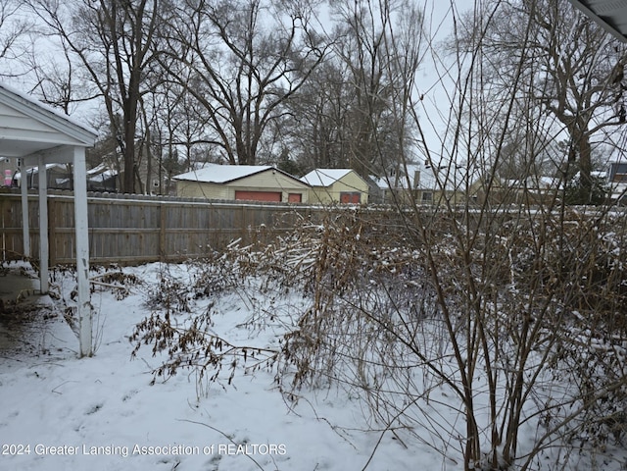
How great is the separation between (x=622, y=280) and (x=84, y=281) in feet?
16.1

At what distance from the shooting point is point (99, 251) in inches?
337

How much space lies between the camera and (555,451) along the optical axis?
2553mm

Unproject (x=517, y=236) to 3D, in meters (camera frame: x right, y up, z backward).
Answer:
(1.21, -0.01, -2.29)

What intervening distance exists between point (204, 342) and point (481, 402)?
2650mm

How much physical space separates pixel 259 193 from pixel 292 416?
17.0 m

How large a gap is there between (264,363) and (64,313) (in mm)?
2936

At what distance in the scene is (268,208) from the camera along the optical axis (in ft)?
35.2

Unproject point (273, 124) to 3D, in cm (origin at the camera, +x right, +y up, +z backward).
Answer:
(-269, 754, -2625)

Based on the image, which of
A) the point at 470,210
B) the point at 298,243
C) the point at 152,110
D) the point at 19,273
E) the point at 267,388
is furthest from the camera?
the point at 152,110

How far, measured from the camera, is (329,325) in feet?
11.6

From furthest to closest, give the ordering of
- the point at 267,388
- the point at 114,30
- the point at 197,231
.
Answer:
the point at 114,30 > the point at 197,231 > the point at 267,388

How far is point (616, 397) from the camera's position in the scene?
2.50 metres

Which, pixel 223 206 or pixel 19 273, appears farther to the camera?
pixel 223 206

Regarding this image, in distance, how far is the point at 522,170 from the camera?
1.82m

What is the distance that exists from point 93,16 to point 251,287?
1723 centimetres

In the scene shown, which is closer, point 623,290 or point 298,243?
point 623,290

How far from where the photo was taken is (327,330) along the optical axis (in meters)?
3.53

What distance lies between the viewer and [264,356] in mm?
3914

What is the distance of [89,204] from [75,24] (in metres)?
13.6

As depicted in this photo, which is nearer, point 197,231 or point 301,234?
point 301,234

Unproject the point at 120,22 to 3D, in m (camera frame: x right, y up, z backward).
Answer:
(-8.29, 9.18, -16.67)

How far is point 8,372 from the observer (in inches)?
136
